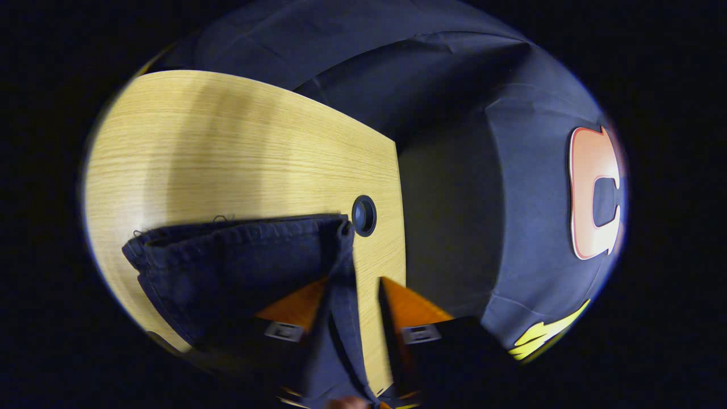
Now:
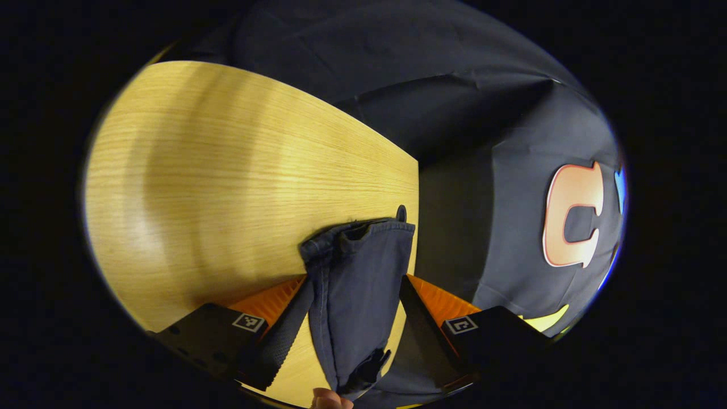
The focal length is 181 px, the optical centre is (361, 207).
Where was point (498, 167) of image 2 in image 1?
[499, 132]
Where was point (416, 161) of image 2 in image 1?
[392, 142]
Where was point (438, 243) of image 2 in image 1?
[434, 245]
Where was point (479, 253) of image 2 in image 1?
[490, 254]
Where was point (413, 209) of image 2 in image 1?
[395, 201]
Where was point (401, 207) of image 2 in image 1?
[363, 199]
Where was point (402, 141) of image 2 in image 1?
[374, 120]
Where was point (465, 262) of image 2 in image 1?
[472, 267]
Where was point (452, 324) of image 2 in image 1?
on the gripper
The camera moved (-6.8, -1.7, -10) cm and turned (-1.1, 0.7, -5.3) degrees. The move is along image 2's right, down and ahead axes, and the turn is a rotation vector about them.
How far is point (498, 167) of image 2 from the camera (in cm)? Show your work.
Match in image 1: (499, 132)
Lens distortion: too large to triangulate
Depth ≈ 29.6 cm
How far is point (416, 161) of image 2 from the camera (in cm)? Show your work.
Match in image 1: (392, 142)
Lens distortion: too large to triangulate
Depth ≈ 44.5 cm
